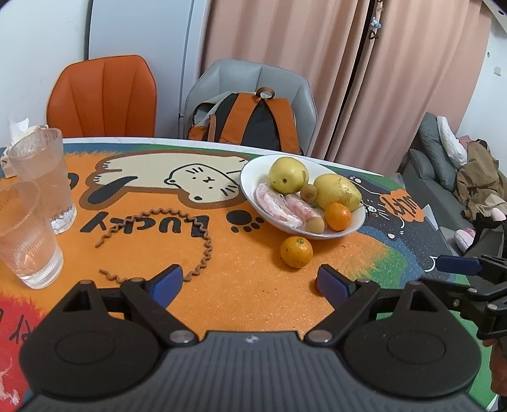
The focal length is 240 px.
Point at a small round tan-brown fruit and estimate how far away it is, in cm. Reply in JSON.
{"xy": [316, 225], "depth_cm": 30.6}
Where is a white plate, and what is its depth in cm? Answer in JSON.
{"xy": [254, 173], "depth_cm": 38.2}
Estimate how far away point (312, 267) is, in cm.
29.5
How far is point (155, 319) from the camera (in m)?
0.07
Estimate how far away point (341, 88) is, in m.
1.37
